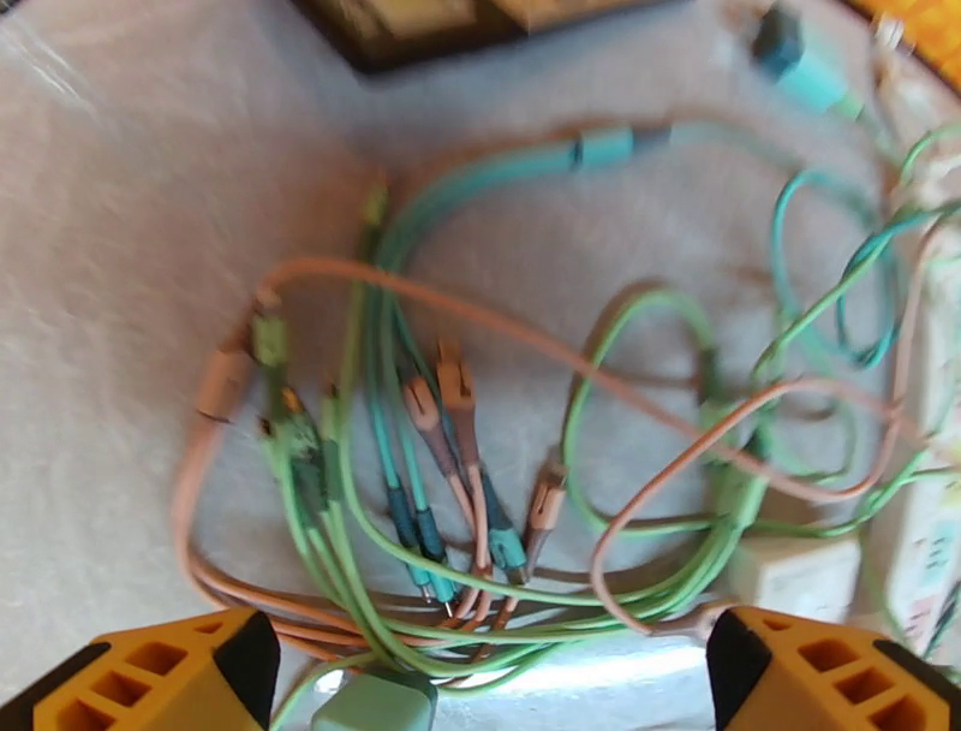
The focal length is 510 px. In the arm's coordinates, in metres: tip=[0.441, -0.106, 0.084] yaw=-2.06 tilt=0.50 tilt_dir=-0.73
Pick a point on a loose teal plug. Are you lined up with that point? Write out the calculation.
Loose teal plug: pixel (508, 551)
Going straight down, the gripper lands at: (463, 537)
Offset right in the image ≈ 0.014 m
Offset up in the image ≈ -0.004 m
Image right, in the arm's axes = (cos(yaw), sin(yaw)) = (cos(-2.06), sin(-2.06)) = (-0.470, -0.883)
Image up, in the arm's axes = (-sin(yaw), cos(yaw)) = (0.883, -0.470)
Move = offset right × image right + offset up × image up = 0.014 × (-0.470, -0.883) + (-0.004) × (0.883, -0.470) = (-0.010, -0.010) m
Target = tip + move = (0.441, -0.106) + (-0.010, -0.010) = (0.431, -0.116) m
Length of the move = √((-0.010)² + (-0.010)²) = 0.014 m
Lined up (within 0.02 m)? 0.014 < 0.02, so yes
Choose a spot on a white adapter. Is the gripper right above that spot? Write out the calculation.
White adapter: pixel (800, 575)
Going straight down, the gripper lands at: (463, 537)
Offset right in the image ≈ 0.118 m
Offset up in the image ≈ -0.019 m
Image right, in the arm's axes = (cos(yaw), sin(yaw)) = (cos(-2.06), sin(-2.06)) = (-0.470, -0.883)
Image up, in the arm's axes = (-sin(yaw), cos(yaw)) = (0.883, -0.470)
Move = offset right × image right + offset up × image up = 0.118 × (-0.470, -0.883) + (-0.019) × (0.883, -0.470) = (-0.072, -0.095) m
Target = tip + move = (0.441, -0.106) + (-0.072, -0.095) = (0.369, -0.201) m
Length of the move = √((-0.072)² + (-0.095)²) = 0.119 m
Lined up (within 0.02 m)? 0.119 ≥ 0.02, so no
